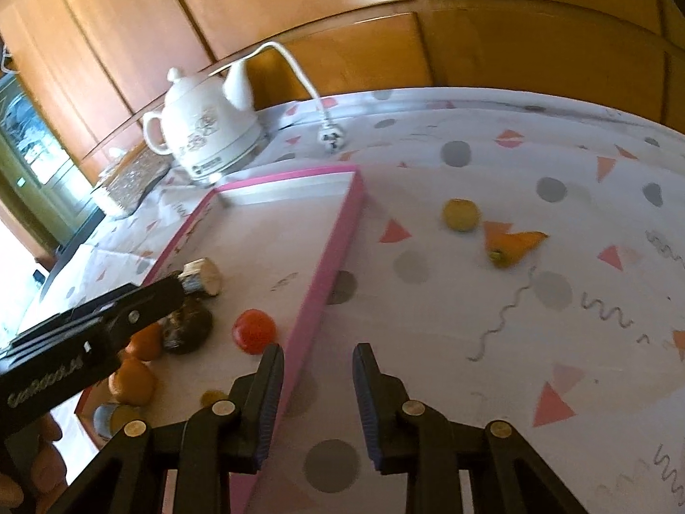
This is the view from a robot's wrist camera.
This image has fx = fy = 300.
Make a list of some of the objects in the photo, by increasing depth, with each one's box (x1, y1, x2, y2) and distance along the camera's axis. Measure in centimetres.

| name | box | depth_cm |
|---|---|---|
| orange pepper | [486, 231, 548, 268] | 17.0 |
| red tomato | [232, 309, 277, 355] | 18.3 |
| orange round fruit | [109, 357, 156, 406] | 18.4 |
| yellow round fruit | [443, 199, 481, 232] | 19.9 |
| dark brown round vegetable | [163, 296, 213, 354] | 20.5 |
| white power plug | [318, 124, 345, 153] | 34.4 |
| white electric kettle | [142, 62, 266, 185] | 37.8 |

